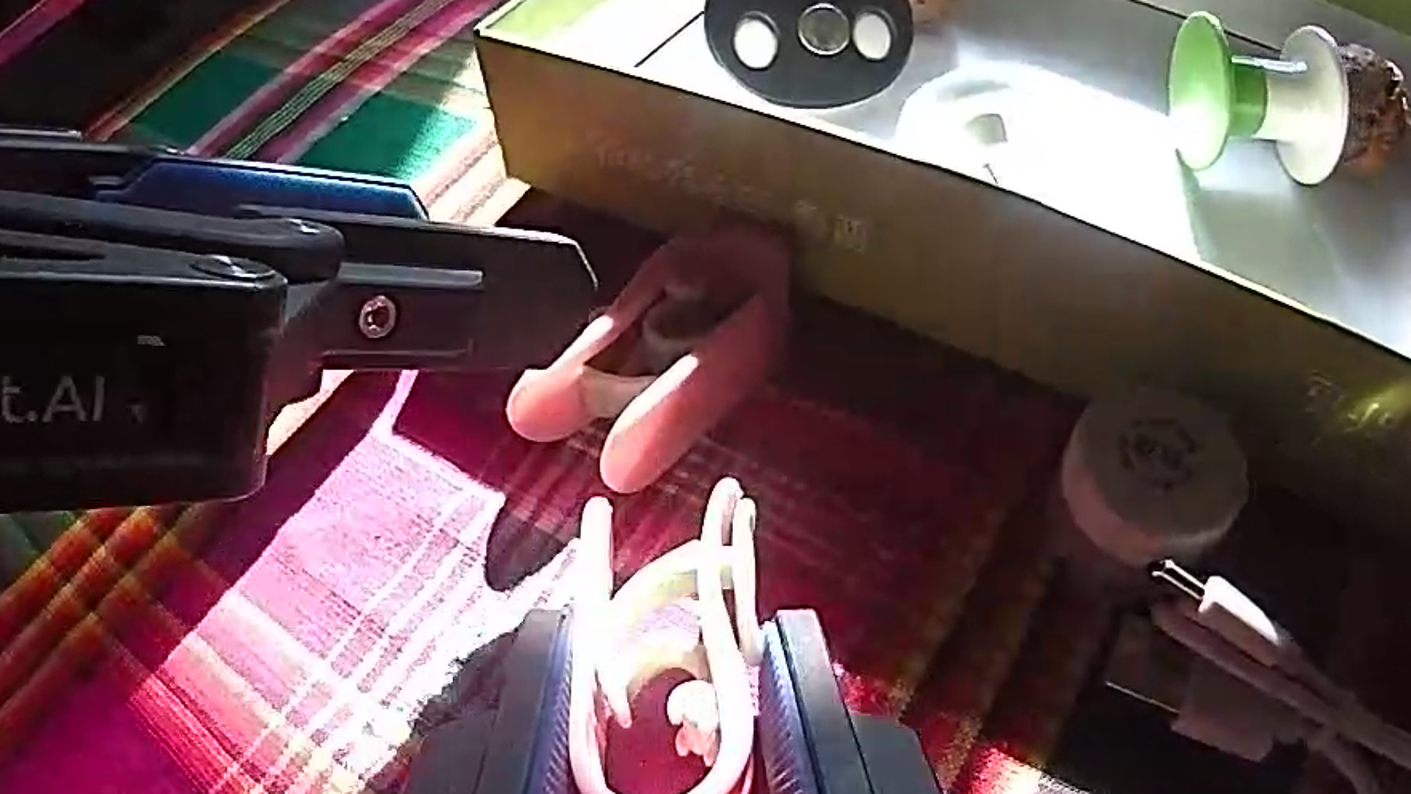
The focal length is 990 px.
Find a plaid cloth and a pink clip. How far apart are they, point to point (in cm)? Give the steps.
Plaid cloth: pixel (189, 660), depth ≈ 13.7 cm
Pink clip: pixel (696, 327), depth ≈ 15.2 cm
Gap across the image ≈ 9.4 cm
Depth gap = 15.2 − 13.7 = 1.5 cm
Straight-line distance = √(gap across the image² + depth gap²) = √(9.4² + 1.5²) = 9.5 cm
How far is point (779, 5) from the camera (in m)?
0.193
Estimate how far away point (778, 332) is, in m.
0.156
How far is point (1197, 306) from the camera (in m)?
0.121
